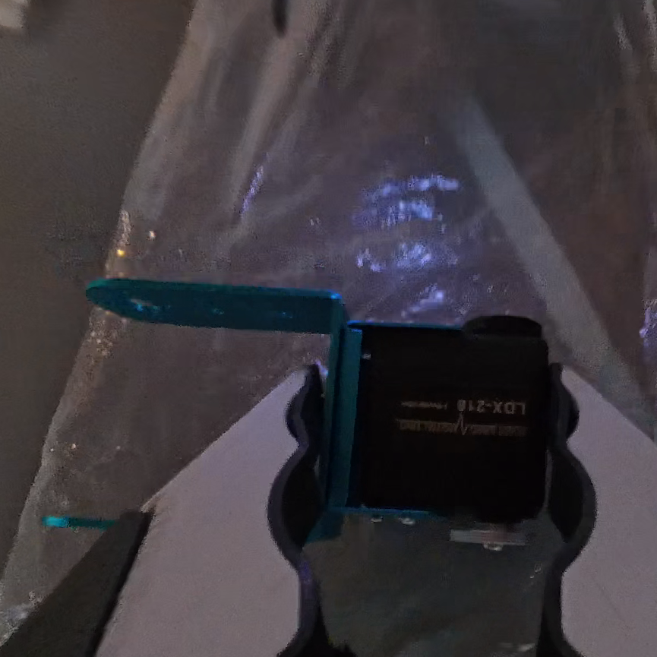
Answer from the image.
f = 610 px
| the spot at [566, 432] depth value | 10.8 cm |
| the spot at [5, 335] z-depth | 21.8 cm |
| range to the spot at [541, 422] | 12.5 cm |
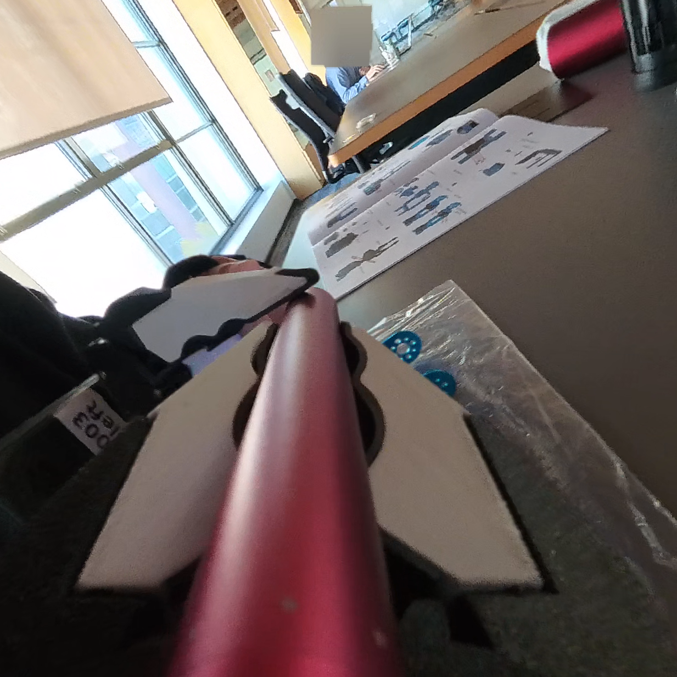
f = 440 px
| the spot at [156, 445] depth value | 8.3 cm |
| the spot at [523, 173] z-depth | 44.1 cm |
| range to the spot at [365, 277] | 45.3 cm |
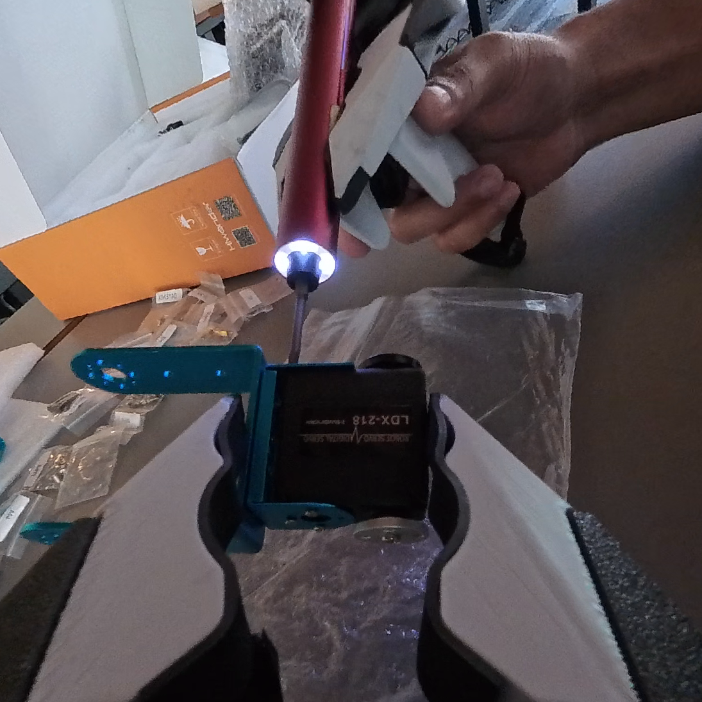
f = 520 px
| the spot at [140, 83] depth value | 71.0 cm |
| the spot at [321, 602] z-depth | 19.7 cm |
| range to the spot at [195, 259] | 45.6 cm |
